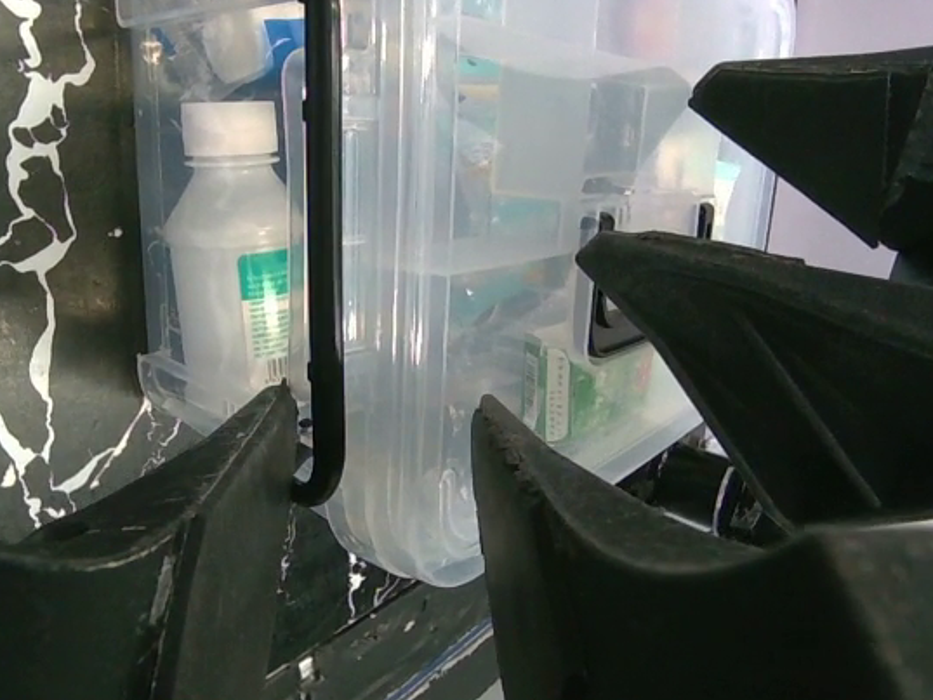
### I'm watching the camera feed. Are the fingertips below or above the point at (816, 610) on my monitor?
In the shot, the fingertips are above the point at (816, 610).

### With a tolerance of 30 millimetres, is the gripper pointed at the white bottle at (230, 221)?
no

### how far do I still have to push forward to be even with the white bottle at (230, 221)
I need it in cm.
Measured along the approach axis, the fingertips are short of the white bottle at (230, 221) by 7.1 centimetres.

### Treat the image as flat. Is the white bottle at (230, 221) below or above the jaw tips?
The white bottle at (230, 221) appears above the jaw tips in the image.

